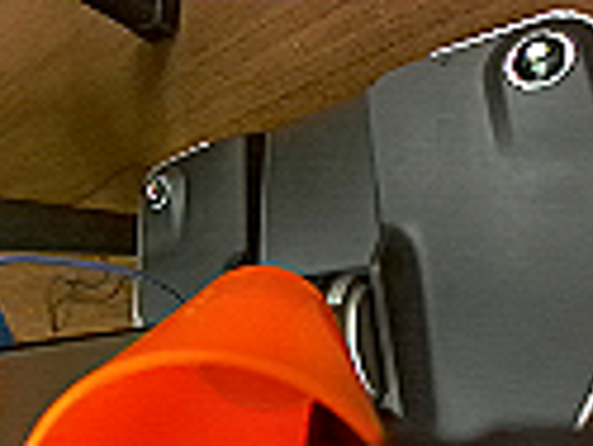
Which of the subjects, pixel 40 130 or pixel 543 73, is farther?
pixel 40 130

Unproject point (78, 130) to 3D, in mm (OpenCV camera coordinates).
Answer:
(-589, -251, 1140)

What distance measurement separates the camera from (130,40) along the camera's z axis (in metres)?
1.059

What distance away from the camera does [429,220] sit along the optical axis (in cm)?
44.5

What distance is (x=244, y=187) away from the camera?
0.609 m

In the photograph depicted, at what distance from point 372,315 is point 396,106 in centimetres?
24.1

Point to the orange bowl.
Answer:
[234,367]

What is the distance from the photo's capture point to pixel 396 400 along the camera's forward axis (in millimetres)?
403

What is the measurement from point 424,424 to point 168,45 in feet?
3.175

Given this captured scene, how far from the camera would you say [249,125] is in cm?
87.3

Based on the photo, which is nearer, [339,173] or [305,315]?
[305,315]

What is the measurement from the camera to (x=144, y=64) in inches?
41.20

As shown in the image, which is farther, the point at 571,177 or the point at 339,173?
the point at 339,173

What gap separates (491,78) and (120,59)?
3.113 ft

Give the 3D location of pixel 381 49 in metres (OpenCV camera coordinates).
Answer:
(0.141, -0.287, 0.713)

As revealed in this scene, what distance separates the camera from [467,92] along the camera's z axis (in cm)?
45.4

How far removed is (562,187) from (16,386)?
0.437 m

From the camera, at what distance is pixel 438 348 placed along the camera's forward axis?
41.3cm
